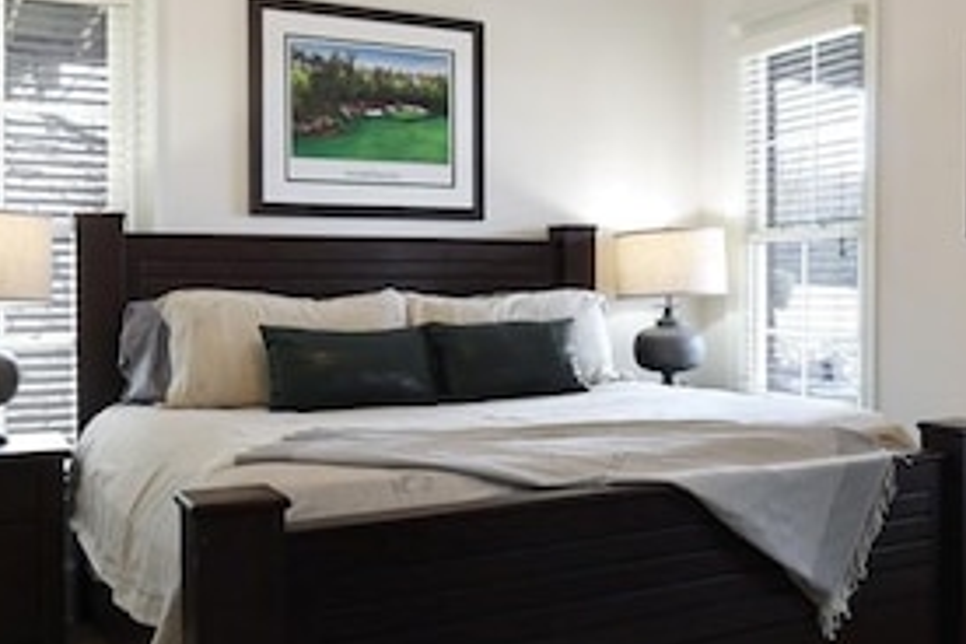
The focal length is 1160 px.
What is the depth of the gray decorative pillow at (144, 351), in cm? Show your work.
Edge pixels: (144, 300), (144, 404)
Actual size ~ 34.2 cm
Size in pixels = 404 - 300 = 104 px
Depth = focal length * actual size / size in pixels = 1160 * 34.2 / 104 = 381.5 cm
